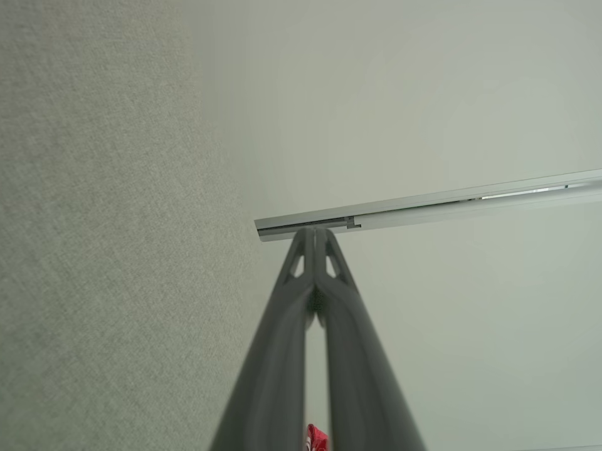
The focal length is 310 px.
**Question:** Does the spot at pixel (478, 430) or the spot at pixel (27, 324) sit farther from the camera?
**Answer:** The spot at pixel (478, 430) is further.

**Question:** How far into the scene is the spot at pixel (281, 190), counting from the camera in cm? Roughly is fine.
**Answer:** Roughly 73 centimetres from the viewpoint.

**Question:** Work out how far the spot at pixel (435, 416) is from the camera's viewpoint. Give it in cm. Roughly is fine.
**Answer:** Roughly 102 centimetres.

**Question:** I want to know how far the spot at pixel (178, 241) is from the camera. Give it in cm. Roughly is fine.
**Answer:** It's 25 centimetres away.

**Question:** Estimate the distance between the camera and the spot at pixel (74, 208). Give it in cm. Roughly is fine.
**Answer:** Roughly 17 centimetres from the viewpoint.

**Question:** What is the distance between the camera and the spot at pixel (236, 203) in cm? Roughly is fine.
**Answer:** Depth: 38 centimetres.

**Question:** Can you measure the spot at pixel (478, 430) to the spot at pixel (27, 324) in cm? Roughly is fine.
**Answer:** ~134 centimetres

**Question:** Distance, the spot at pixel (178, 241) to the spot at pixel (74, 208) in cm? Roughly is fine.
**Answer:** Roughly 9 centimetres.

